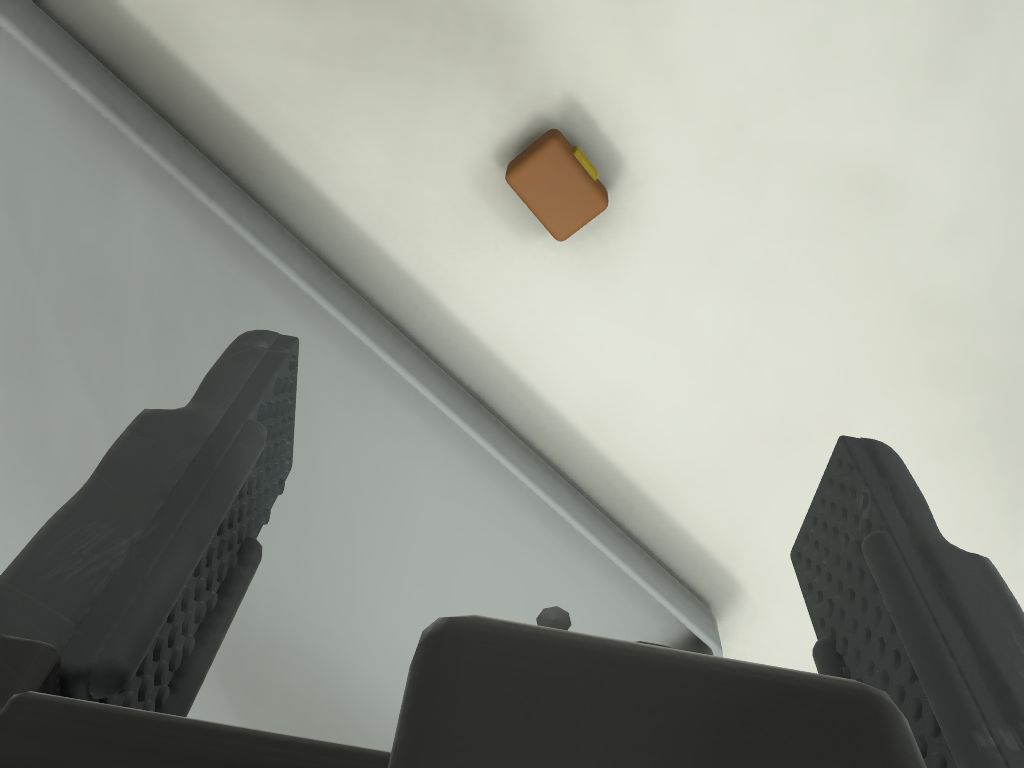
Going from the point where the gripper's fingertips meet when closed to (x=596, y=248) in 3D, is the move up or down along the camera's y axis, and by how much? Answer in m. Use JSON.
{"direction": "up", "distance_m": 0.059}

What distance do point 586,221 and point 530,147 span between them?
0.098 ft

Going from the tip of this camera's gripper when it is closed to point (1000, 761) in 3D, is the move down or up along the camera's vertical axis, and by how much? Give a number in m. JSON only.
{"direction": "down", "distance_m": 0.029}

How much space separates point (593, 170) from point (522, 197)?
0.080 ft

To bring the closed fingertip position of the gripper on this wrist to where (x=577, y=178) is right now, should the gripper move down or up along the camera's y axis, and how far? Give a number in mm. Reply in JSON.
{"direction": "up", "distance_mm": 77}

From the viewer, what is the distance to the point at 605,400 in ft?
1.098

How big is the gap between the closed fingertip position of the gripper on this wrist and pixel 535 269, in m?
0.162

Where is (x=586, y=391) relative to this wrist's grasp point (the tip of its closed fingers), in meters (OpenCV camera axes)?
(0.020, -0.009, 0.176)

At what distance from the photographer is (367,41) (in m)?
0.277

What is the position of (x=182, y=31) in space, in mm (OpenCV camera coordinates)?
(-105, -113, 278)

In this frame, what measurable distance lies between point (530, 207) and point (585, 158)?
2.3 cm

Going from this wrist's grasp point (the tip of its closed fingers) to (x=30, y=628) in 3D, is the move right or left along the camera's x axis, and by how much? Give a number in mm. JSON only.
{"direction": "left", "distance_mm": 56}

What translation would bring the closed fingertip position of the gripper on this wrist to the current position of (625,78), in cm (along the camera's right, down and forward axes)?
(2.8, -10.9, 12.0)

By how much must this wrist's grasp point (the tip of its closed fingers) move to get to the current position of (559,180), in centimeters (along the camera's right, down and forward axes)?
(0.7, -7.7, 12.1)

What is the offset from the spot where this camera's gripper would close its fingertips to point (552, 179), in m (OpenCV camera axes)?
(0.005, -0.077, 0.121)

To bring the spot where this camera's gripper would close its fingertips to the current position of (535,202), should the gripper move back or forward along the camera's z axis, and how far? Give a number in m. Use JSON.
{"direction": "forward", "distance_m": 0.125}

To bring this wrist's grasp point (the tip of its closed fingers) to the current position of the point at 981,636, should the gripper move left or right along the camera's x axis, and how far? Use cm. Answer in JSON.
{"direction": "right", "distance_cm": 5.1}

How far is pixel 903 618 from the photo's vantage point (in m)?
0.114

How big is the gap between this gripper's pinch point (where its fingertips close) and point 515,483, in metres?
0.194

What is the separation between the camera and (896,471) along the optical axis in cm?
14.2
